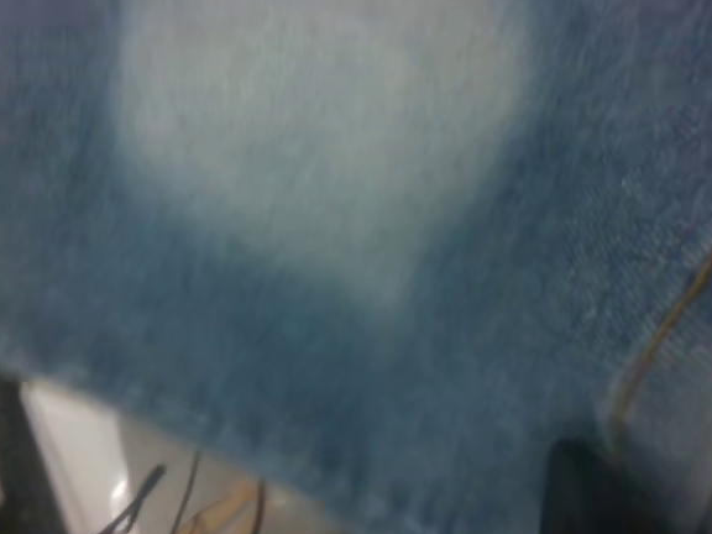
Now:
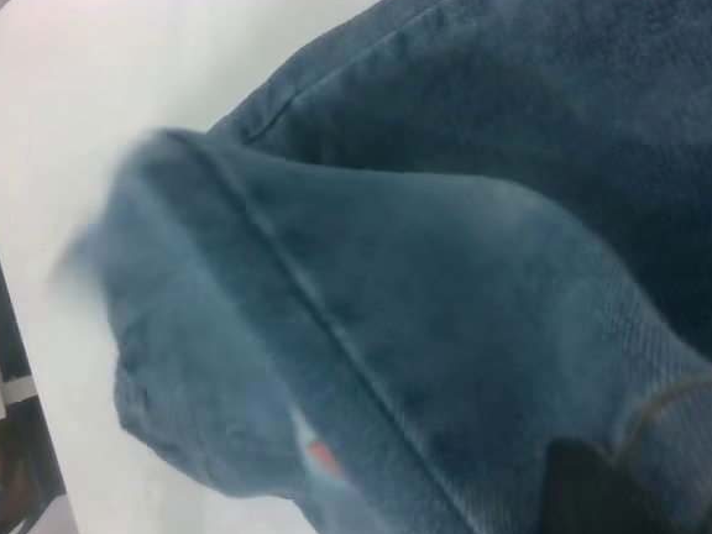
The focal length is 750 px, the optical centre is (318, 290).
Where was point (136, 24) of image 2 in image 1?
out of view
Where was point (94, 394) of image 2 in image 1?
out of view
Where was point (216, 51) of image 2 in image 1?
out of view
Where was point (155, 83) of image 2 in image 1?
out of view
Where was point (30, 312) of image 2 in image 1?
out of view
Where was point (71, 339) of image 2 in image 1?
out of view
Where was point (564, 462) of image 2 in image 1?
on the gripper
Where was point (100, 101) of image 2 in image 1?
out of view
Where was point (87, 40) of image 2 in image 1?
out of view
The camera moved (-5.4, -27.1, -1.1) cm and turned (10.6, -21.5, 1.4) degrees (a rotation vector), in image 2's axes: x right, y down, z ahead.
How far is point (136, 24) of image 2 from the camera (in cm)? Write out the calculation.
Same point in image 1: out of view, so can't triangulate
Depth by eye ≈ 47.4 cm
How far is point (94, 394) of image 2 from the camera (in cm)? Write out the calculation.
Same point in image 1: out of view, so can't triangulate
Depth by eye ≈ 72.5 cm
